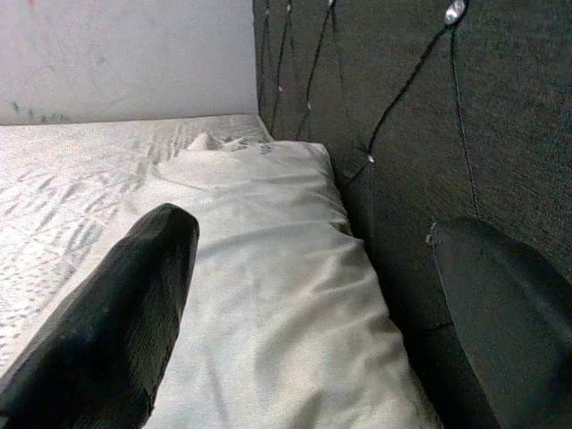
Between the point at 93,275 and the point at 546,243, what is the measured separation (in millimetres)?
241

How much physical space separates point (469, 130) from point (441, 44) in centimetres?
8.0

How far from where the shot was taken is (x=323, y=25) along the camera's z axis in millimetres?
561

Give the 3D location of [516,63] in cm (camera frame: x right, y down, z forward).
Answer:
(14.2, -9.3, 22.4)

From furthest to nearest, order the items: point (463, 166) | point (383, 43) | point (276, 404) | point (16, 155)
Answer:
point (16, 155) > point (383, 43) > point (463, 166) > point (276, 404)

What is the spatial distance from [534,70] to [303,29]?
536 millimetres

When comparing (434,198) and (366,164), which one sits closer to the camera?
(434,198)

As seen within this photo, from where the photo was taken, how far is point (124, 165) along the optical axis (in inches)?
36.68

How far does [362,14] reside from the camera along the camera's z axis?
16.99 inches

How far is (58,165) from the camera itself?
93.8cm

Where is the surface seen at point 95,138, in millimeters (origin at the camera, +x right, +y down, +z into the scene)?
(-599, -236, 1142)

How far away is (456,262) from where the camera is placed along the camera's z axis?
91 mm

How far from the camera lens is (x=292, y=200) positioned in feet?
1.232

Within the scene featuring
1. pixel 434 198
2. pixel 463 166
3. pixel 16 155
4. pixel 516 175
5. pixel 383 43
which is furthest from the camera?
pixel 16 155

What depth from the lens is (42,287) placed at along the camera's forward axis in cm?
52.1

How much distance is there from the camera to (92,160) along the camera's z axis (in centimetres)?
97.1

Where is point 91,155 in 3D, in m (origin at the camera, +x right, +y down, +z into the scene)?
(-0.537, -0.161, 1.006)

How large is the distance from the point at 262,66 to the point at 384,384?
1.114m

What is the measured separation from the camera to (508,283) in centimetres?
7.0

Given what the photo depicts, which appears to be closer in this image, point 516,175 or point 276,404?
point 276,404

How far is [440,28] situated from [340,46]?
233 millimetres

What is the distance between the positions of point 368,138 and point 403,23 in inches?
5.38
